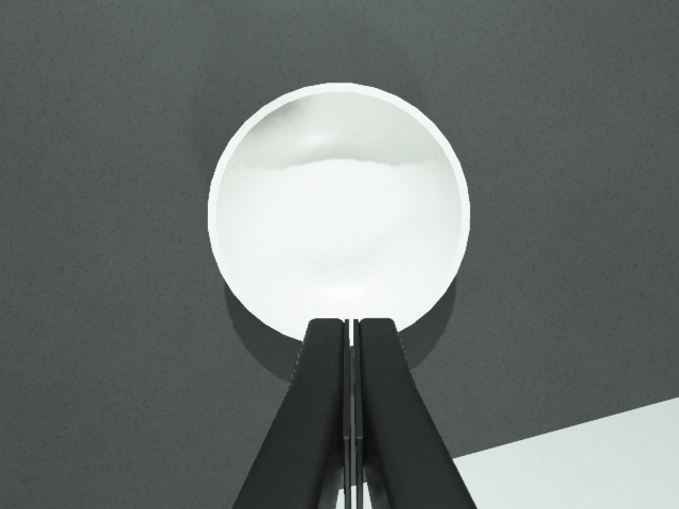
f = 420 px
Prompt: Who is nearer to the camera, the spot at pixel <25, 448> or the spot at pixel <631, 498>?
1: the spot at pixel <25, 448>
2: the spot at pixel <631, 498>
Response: 1

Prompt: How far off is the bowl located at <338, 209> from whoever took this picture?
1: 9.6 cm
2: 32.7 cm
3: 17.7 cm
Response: 3

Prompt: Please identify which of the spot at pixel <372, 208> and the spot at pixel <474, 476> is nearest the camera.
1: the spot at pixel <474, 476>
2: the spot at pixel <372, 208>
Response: 2

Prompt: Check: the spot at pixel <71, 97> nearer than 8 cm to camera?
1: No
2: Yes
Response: 1

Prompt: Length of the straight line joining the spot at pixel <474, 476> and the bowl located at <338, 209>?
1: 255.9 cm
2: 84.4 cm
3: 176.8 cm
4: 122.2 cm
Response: 2

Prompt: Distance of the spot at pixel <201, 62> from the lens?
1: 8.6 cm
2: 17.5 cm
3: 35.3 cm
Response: 2

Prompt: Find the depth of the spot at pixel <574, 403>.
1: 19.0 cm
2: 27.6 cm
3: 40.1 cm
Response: 1

